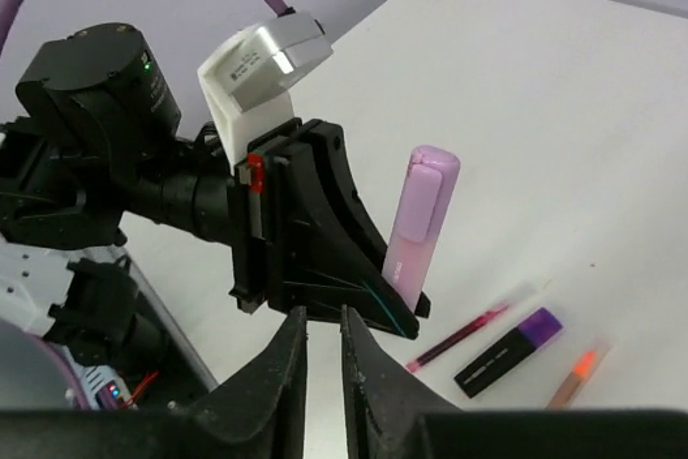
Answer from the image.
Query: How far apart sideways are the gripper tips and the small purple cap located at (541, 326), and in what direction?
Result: right by 19.2 centimeters
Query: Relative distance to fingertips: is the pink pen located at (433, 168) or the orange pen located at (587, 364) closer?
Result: the pink pen
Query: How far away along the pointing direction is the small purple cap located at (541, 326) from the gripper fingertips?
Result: 15.8 centimeters
